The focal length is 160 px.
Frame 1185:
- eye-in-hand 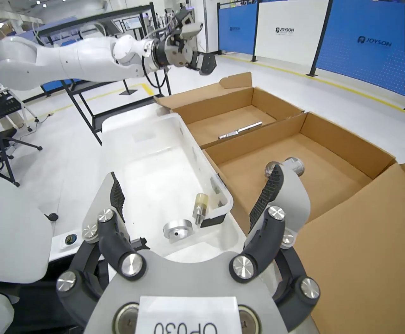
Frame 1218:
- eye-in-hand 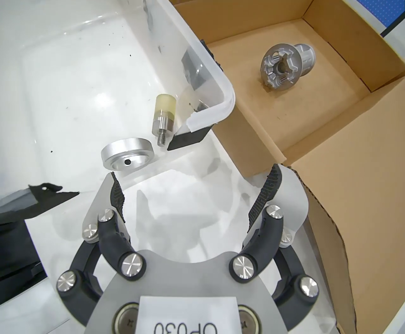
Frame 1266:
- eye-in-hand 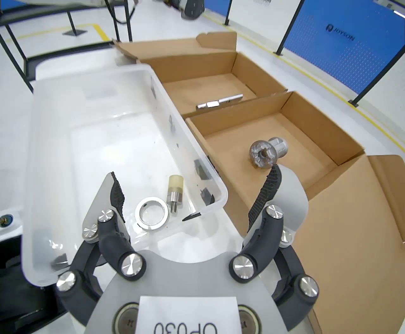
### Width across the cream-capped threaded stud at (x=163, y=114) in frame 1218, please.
~24 mm

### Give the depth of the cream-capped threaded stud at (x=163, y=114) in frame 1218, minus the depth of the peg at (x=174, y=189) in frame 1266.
-75 mm

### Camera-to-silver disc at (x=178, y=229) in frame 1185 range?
~264 mm

